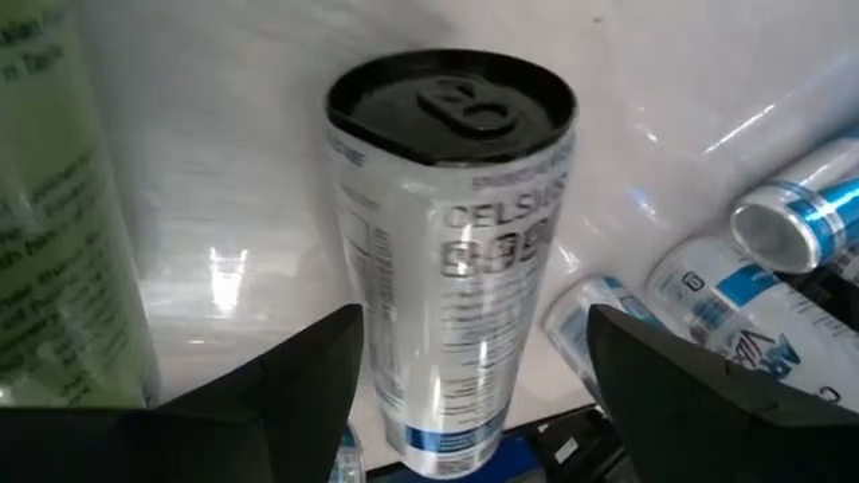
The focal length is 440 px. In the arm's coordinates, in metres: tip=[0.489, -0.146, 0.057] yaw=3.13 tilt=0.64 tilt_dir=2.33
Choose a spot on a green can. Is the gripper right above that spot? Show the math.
Green can: at (54, 201)
Going straight down, the gripper lands at: (473, 321)
Offset right in the picture: about -0.061 m
Offset up in the picture: about 0.056 m
Picture right, in the arm's axes = (cos(yaw), sin(yaw)) = (cos(3.13), sin(3.13)) = (-1.000, 0.012)
Picture up, in the arm's axes = (-sin(yaw), cos(yaw)) = (-0.012, -1.000)
Move = offset right * picture right + offset up * picture up = -0.061 * (-1.000, 0.012) + 0.056 * (-0.012, -1.000) = (0.060, -0.057) m
Goal = tip + move = (0.489, -0.146) + (0.060, -0.057) = (0.549, -0.203) m
Length of the move = sqrt(0.060^2 + (-0.057)^2) = 0.083 m
Lined up (within 0.02 m)? 0.083 >= 0.02, so no
